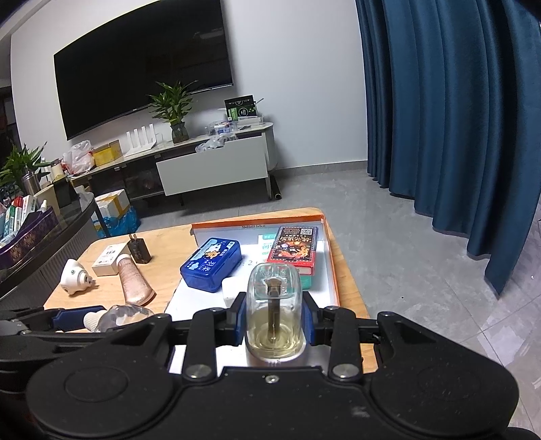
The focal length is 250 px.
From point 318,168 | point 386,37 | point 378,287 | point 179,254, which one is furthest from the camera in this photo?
point 318,168

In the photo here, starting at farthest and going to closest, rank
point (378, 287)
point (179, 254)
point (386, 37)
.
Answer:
point (386, 37), point (378, 287), point (179, 254)

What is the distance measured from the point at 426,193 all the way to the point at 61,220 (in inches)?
61.44

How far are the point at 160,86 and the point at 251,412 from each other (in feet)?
6.043

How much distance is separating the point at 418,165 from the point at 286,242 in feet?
3.761

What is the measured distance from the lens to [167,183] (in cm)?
131.3

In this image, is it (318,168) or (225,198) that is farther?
(318,168)

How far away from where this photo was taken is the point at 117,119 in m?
1.461

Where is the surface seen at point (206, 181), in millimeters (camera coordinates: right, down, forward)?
(-359, -315, 1337)

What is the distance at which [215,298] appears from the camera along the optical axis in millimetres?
332

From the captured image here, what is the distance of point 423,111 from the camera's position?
94.0 cm

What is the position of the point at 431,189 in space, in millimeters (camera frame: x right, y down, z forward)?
(809, -248, 1084)

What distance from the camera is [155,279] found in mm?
389

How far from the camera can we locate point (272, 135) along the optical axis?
144.0 centimetres

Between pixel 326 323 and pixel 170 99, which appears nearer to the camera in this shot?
pixel 326 323

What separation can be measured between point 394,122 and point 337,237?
2.478 ft

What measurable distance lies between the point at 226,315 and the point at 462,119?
44.13 inches

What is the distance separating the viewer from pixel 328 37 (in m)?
1.271

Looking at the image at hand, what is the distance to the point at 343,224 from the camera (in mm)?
1210

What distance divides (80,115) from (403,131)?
221.7 centimetres

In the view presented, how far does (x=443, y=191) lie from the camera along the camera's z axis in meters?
0.937

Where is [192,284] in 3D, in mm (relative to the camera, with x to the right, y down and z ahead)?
(-114, 67, 349)
